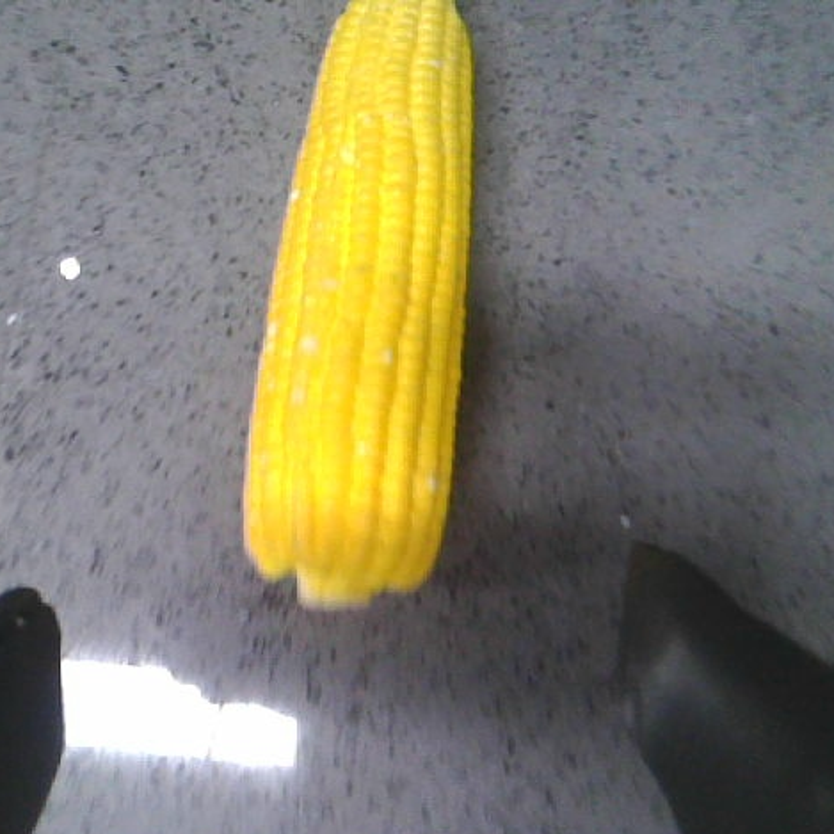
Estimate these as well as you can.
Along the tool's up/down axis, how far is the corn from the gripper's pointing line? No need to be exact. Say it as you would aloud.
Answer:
one centimetre up
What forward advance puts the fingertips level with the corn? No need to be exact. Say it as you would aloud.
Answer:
ten centimetres
